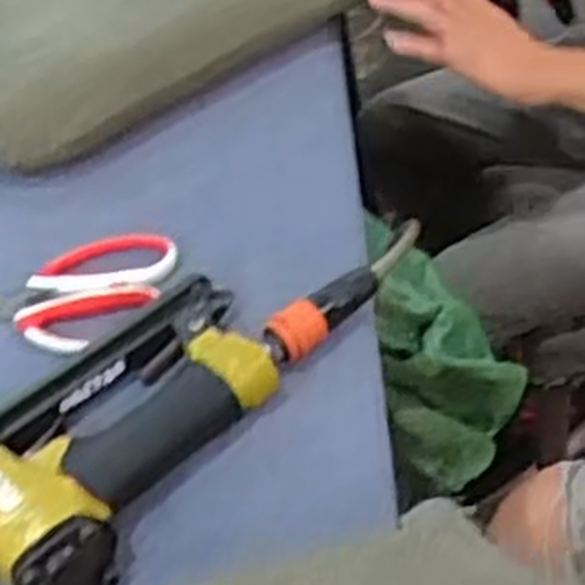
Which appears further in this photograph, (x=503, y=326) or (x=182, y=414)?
(x=503, y=326)

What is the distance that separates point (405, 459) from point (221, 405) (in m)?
0.36

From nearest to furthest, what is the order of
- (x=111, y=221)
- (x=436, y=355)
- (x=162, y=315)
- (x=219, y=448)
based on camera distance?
(x=219, y=448) → (x=162, y=315) → (x=111, y=221) → (x=436, y=355)

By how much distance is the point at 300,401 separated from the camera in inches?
24.20

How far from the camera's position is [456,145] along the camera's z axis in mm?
1286

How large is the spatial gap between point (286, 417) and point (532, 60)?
0.43m

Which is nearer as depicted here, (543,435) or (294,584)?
(294,584)

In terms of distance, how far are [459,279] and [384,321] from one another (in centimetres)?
17.1

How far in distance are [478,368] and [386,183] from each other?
485 millimetres

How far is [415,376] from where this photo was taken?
2.944ft

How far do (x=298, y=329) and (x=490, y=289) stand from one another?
44.1 centimetres

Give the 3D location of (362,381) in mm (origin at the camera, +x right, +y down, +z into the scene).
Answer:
(39, 49, 629)

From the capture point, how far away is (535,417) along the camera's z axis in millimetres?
1370

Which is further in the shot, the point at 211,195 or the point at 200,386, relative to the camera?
the point at 211,195

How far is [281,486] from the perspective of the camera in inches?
23.16

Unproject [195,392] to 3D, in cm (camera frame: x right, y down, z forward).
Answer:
(-5.1, 5.2, 60.1)

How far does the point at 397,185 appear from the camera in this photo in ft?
4.38

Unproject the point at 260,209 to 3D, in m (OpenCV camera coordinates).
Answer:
(-0.021, -0.055, 0.750)

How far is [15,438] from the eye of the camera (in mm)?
599

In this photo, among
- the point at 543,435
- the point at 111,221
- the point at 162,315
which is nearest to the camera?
the point at 162,315

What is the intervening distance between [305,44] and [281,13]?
33 mm

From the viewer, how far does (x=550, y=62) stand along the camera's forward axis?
893mm

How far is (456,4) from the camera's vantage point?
2.965 feet
